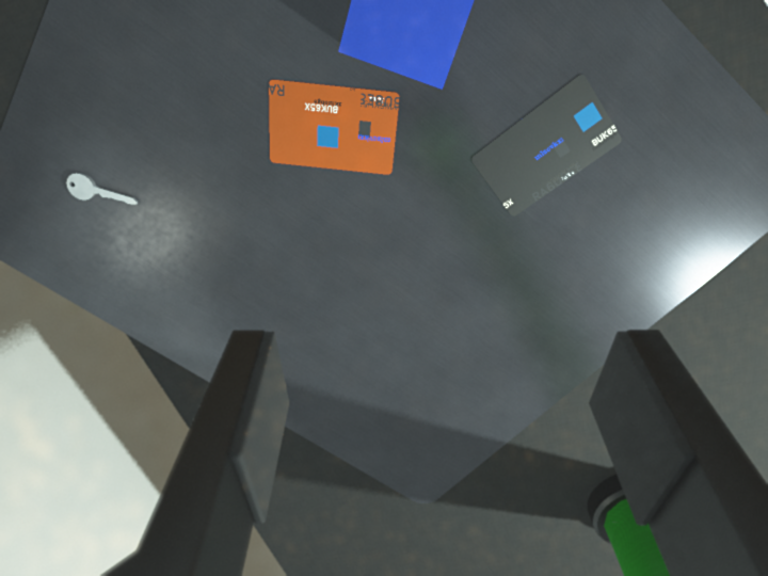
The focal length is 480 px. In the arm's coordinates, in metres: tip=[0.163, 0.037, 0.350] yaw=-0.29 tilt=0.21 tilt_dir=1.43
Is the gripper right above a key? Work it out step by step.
Key: pixel (90, 189)
Spot straight below the gripper: (417, 139)
Error right in the picture ≈ -0.237 m
Error up in the picture ≈ -0.033 m
Picture right, in the arm's axes = (cos(yaw), sin(yaw)) = (cos(-0.29), sin(-0.29)) = (0.958, -0.286)
Picture up, in the arm's axes = (-sin(yaw), cos(yaw)) = (0.286, 0.958)
Move = error right · picture right + error up · picture up = -0.237 · (0.958, -0.286) + (-0.033) · (0.286, 0.958) = (-0.236, 0.036) m
New position = tip + move = (0.163, 0.037) + (-0.236, 0.036) = (-0.073, 0.073) m
Distance to move = √((-0.236)² + 0.036²) = 0.239 m
Lined up (within 0.02 m)? 0.239 ≥ 0.02, so no
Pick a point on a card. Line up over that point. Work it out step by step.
Card: pixel (332, 126)
Spot straight below the gripper: (417, 139)
Error right in the picture ≈ -0.058 m
Error up in the picture ≈ 0.009 m
Picture right, in the arm's axes = (cos(yaw), sin(yaw)) = (cos(-0.29), sin(-0.29)) = (0.958, -0.286)
Picture up, in the arm's axes = (-sin(yaw), cos(yaw)) = (0.286, 0.958)
Move = error right · picture right + error up · picture up = -0.058 · (0.958, -0.286) + 0.009 · (0.286, 0.958) = (-0.053, 0.025) m
New position = tip + move = (0.163, 0.037) + (-0.053, 0.025) = (0.110, 0.062) m
Distance to move = √((-0.053)² + 0.025²) = 0.059 m
Lined up to begin with (within 0.02 m)? 0.059 ≥ 0.02, so no
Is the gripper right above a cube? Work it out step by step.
Cube: pixel (406, 35)
Spot straight below the gripper: (417, 139)
Error right in the picture ≈ -0.007 m
Error up in the picture ≈ 0.063 m
Picture right, in the arm's axes = (cos(yaw), sin(yaw)) = (cos(-0.29), sin(-0.29)) = (0.958, -0.286)
Picture up, in the arm's axes = (-sin(yaw), cos(yaw)) = (0.286, 0.958)
Move = error right · picture right + error up · picture up = -0.007 · (0.958, -0.286) + 0.063 · (0.286, 0.958) = (0.011, 0.062) m
New position = tip + move = (0.163, 0.037) + (0.011, 0.062) = (0.174, 0.099) m
Distance to move = √(0.011² + 0.062²) = 0.063 m
Lined up (within 0.02 m)? 0.063 ≥ 0.02, so no
